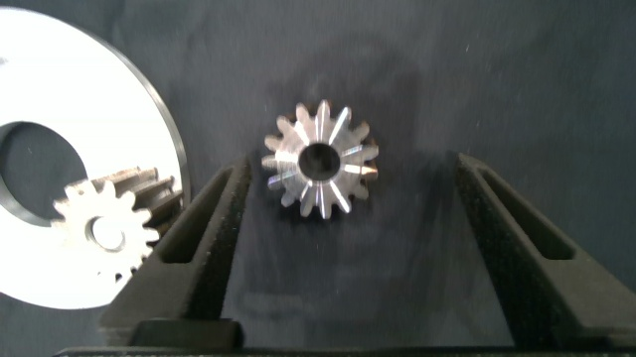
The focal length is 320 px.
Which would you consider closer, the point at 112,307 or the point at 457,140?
the point at 112,307

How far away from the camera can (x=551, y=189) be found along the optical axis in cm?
13.4

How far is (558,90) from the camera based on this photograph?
12.5cm

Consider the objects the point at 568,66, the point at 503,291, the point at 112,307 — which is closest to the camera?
the point at 112,307

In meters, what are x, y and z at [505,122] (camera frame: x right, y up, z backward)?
(0.074, 0.023, -0.129)

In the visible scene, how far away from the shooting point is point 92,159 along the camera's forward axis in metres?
0.14

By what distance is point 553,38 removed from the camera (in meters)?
0.12

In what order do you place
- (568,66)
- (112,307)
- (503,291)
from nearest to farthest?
(112,307), (503,291), (568,66)

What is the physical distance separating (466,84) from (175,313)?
125 millimetres

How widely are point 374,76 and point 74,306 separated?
0.19 meters

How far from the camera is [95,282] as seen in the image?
0.16 meters

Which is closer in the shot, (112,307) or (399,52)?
(112,307)

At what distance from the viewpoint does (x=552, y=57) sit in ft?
0.40

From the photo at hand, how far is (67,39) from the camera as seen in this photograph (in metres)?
0.13

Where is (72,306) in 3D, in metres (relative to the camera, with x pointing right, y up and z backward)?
(-0.128, -0.066, -0.164)

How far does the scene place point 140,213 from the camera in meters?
0.12

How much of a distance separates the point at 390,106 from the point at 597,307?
0.299 feet

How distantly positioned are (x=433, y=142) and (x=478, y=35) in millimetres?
44

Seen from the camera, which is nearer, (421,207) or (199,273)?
(199,273)

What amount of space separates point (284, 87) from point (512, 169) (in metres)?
0.10

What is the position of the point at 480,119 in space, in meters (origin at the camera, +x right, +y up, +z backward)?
(0.064, 0.024, -0.130)

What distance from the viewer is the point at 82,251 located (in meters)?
0.12

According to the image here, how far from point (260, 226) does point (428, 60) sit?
10.1 centimetres
